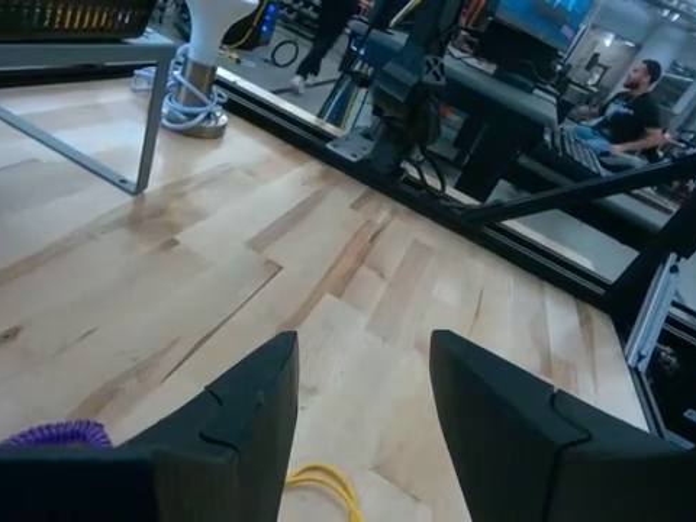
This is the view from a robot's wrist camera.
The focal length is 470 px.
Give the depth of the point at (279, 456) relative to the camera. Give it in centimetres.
Roughly 8.0 cm.
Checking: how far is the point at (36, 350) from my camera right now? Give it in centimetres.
Roughly 25.2 cm.
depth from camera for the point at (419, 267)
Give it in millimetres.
Roughly 522 mm.
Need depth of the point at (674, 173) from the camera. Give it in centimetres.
Roughly 54.6 cm.
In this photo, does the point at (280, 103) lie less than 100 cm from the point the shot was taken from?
Yep.
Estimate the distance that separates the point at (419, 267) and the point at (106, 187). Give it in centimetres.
Roughly 32.2 cm.
